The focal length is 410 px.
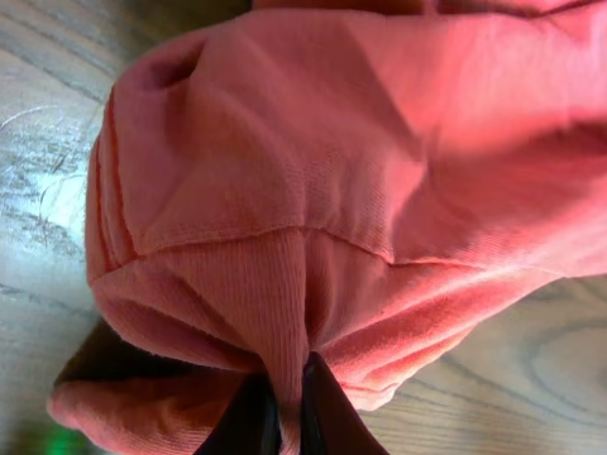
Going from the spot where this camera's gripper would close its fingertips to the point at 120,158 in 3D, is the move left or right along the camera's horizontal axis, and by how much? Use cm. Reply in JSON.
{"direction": "left", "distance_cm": 4.6}

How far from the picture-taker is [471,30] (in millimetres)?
154

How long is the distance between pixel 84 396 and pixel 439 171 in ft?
0.568

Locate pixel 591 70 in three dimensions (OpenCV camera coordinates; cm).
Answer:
(12.3, -6.7, 17.9)

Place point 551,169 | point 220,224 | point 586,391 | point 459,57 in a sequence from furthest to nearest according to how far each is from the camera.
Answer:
point 586,391
point 551,169
point 459,57
point 220,224

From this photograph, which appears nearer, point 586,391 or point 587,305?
point 587,305

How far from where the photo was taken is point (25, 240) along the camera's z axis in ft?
0.471

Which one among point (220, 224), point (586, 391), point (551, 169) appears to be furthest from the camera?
point (586, 391)

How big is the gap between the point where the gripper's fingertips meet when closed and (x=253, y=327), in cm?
1.5

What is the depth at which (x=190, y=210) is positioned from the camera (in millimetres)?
102

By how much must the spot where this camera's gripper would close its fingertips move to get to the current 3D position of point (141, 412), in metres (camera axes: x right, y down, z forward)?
(-0.056, 0.035, 0.054)

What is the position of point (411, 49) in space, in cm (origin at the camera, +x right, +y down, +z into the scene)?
(3.9, -6.4, 14.8)

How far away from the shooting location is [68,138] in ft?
0.444

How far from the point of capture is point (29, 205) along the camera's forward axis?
14.0 centimetres

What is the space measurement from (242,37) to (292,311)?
0.085m

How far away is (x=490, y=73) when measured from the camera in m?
0.164

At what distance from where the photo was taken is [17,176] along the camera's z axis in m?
0.135

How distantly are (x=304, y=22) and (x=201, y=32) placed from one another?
0.033 m

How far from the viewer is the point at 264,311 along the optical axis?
0.090m

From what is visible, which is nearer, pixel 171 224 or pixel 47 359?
pixel 171 224

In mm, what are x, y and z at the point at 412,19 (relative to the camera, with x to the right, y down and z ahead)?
(39, -75, 148)

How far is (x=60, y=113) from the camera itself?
5.17 inches

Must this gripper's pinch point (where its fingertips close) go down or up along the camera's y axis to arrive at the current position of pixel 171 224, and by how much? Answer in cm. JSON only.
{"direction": "up", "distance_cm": 3.5}

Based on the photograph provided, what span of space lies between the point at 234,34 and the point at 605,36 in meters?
0.157

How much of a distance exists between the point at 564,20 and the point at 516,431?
27.7 cm

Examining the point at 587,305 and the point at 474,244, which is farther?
the point at 587,305

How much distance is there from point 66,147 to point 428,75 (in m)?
0.132
